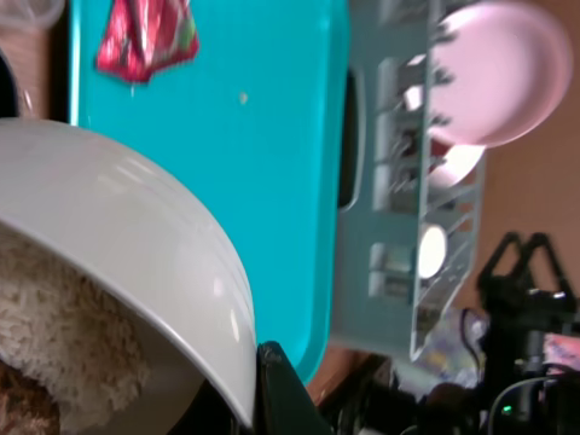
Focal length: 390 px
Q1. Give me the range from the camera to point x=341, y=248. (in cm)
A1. 45.3

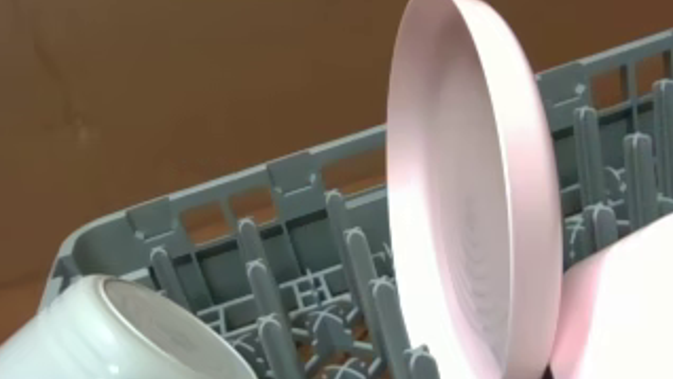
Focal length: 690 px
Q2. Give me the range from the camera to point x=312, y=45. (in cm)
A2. 57.7

